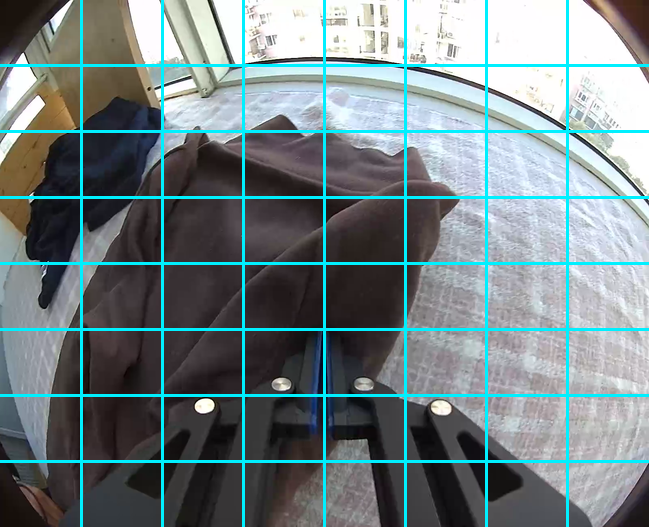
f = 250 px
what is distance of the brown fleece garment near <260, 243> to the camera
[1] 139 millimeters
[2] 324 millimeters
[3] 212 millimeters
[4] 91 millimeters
1
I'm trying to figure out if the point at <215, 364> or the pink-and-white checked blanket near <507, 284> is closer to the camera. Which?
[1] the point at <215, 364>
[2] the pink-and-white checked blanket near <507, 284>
1
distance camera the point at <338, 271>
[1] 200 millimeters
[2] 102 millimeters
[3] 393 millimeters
2
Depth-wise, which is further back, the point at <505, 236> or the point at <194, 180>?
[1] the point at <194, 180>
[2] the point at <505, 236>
1
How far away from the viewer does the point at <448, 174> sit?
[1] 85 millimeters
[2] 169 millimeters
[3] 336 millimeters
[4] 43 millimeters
2
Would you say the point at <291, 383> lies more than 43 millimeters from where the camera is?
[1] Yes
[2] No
1
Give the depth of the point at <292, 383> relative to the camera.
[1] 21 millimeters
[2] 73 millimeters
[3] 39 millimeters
2
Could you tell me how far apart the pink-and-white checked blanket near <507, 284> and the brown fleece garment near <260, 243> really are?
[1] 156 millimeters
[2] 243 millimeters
1
